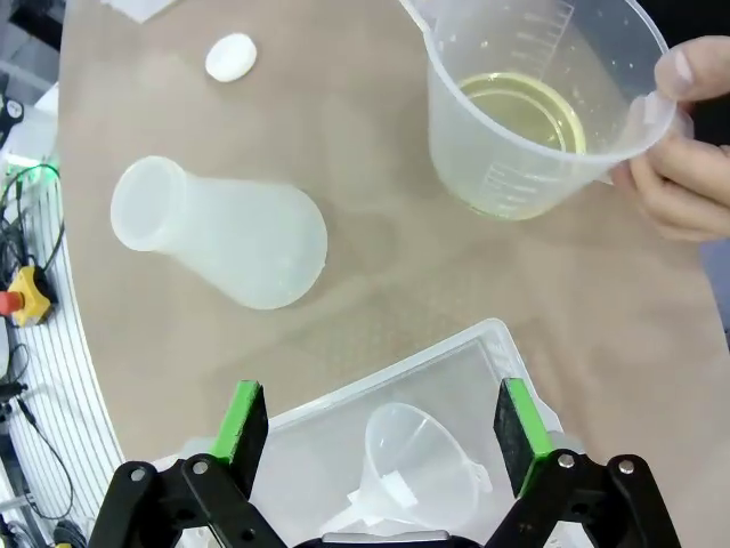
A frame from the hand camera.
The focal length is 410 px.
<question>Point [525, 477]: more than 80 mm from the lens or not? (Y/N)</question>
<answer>Y</answer>
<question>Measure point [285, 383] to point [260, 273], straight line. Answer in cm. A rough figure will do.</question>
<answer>Approximately 11 cm.</answer>
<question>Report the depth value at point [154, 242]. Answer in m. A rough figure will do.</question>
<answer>It's roughly 0.18 m from the lens.</answer>
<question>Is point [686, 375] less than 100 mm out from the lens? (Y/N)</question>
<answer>N</answer>
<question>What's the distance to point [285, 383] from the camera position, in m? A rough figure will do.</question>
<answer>It's about 0.33 m away.</answer>
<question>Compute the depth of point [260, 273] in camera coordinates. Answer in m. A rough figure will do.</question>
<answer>Point [260, 273] sits about 0.27 m away.</answer>
